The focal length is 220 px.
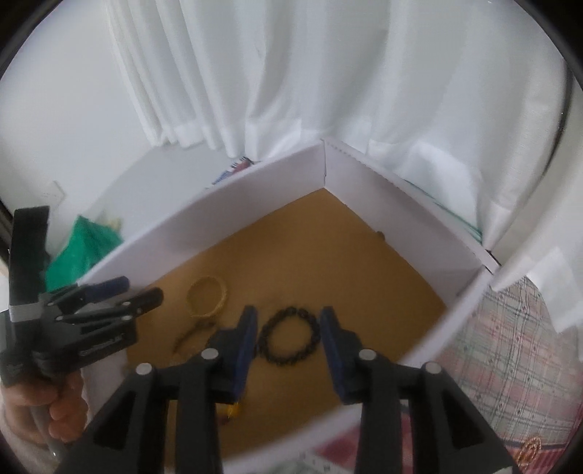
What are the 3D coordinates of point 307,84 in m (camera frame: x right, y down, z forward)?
(0.033, -0.273, 0.290)

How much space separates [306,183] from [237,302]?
21.9 cm

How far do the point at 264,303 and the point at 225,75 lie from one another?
450 mm

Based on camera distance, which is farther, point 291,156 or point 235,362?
point 291,156

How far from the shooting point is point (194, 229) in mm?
306

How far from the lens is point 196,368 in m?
0.068

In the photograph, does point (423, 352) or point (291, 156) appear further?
point (291, 156)

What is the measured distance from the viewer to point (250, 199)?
324 mm

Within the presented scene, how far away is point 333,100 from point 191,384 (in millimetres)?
389

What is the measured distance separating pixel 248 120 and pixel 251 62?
12.6cm

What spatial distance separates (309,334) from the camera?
0.248m

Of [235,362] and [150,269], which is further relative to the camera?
[150,269]

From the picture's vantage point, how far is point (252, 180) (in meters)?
0.302

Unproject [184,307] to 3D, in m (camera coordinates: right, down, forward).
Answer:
(-0.149, 0.080, 0.293)

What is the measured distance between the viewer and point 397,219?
259mm

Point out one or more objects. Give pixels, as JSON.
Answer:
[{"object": "bangle", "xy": [208, 297]}, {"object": "black bracelet", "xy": [290, 335]}]

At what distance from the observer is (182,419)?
4.5 cm

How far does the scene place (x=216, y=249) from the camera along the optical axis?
34.2 centimetres
